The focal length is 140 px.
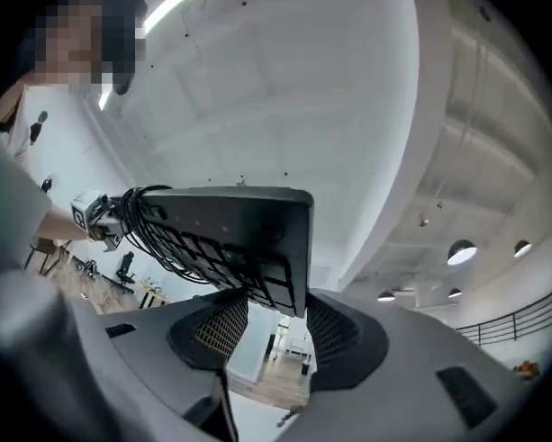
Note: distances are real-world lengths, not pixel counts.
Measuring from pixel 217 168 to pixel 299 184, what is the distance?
2132mm

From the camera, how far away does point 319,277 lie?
2.587 metres

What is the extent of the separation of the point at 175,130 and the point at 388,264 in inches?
291.08

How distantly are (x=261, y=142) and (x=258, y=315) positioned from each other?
3.372 m

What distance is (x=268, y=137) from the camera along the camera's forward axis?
235.0cm

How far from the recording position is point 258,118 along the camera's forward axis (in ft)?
6.935

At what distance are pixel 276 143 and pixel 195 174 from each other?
8.755ft

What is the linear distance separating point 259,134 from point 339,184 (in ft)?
6.166

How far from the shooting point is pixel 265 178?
310.2cm

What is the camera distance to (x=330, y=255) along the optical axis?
2746 mm

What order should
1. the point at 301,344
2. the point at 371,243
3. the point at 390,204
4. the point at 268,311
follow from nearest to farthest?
the point at 390,204
the point at 371,243
the point at 268,311
the point at 301,344

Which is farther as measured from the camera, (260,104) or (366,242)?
(260,104)

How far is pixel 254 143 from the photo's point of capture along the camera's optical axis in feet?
8.260

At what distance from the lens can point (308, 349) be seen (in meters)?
3.039

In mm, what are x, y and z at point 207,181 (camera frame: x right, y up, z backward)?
(-2023, 1179, -3721)

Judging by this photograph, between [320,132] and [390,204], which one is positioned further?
[320,132]

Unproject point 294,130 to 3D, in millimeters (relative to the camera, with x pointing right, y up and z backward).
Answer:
(312, 1592, -2127)

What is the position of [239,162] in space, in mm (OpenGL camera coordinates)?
(-851, 1353, -2960)

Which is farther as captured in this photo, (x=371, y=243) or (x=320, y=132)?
(x=320, y=132)

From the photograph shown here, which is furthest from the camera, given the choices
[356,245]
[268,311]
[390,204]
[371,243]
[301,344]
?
[301,344]

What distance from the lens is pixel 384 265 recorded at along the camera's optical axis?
12.466ft

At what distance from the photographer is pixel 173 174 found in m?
3.843

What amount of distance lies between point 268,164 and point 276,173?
0.253 m
